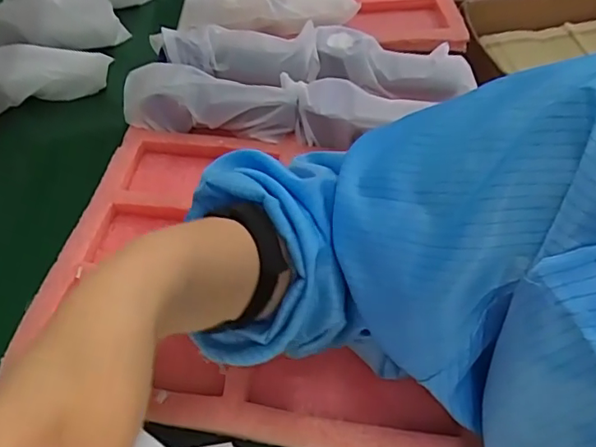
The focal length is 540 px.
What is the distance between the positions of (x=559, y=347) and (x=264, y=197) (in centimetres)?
16.8

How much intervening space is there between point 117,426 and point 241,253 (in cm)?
11.7

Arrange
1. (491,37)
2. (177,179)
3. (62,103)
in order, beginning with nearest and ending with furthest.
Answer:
(177,179), (62,103), (491,37)

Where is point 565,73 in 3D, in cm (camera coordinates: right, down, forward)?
(12.0, -6.8, 24.9)

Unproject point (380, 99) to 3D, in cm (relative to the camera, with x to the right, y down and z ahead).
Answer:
(7.9, -12.0, 52.0)

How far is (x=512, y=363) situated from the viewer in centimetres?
26.3

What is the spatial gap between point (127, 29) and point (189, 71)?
8.57 inches

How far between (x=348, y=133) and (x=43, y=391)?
14.41 inches

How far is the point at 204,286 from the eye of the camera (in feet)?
0.87

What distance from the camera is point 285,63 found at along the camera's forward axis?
0.54 m

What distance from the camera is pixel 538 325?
0.23 metres

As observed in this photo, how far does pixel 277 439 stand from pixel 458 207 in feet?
0.65

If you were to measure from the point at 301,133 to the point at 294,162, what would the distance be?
12.2cm

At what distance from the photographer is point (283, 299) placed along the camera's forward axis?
325 mm

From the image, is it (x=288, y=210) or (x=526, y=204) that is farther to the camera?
(x=288, y=210)

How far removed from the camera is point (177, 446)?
36.3 centimetres

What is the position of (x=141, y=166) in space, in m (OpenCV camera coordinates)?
(-0.152, -0.055, 0.510)

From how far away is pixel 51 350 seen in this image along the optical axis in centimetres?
19.9

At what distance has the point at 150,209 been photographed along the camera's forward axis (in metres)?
0.47

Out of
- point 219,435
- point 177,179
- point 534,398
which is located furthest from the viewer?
point 177,179

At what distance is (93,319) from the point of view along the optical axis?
0.20m

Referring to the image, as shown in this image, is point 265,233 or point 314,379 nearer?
point 265,233
